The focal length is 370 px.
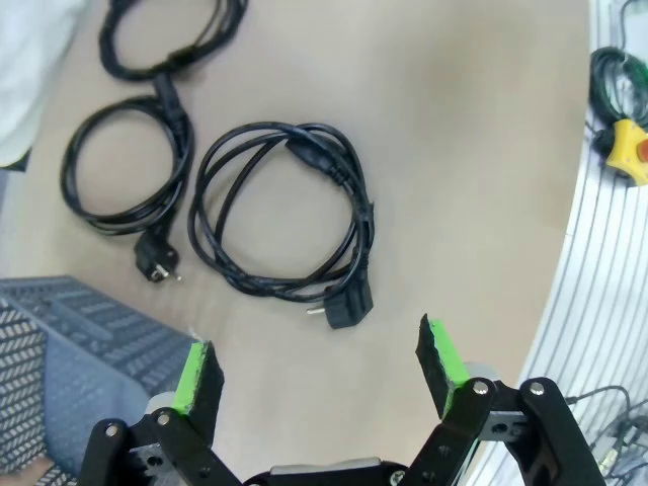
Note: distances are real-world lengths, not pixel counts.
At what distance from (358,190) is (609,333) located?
477 millimetres

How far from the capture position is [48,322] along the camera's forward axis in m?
0.213

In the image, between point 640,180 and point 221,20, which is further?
point 640,180

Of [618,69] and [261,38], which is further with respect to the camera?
[618,69]

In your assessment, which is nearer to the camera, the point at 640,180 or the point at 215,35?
the point at 215,35

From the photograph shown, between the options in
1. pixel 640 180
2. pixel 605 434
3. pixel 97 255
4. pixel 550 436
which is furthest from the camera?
pixel 605 434

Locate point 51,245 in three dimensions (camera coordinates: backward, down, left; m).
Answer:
(-0.335, -0.004, 0.312)

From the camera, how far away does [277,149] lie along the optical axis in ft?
1.044

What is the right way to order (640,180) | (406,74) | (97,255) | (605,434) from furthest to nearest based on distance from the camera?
(605,434), (640,180), (97,255), (406,74)

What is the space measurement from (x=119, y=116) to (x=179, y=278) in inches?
7.20

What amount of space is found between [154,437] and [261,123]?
25.6 centimetres

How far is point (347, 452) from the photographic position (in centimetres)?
32.7

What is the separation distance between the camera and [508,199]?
12.18 inches

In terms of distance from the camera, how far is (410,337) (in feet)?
1.048

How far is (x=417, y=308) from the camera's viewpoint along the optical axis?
0.318 meters

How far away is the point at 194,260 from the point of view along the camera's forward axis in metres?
0.326

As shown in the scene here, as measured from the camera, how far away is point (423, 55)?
1.009 feet

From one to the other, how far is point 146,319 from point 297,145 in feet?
0.711

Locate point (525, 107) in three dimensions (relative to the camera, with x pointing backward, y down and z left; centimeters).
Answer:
(-30.4, -13.8, -19.5)

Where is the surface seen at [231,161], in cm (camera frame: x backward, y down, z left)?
(-32.0, -7.9, 8.6)

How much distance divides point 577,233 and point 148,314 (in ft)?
1.823

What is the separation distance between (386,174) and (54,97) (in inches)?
15.64

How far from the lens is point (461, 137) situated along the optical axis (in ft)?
1.014
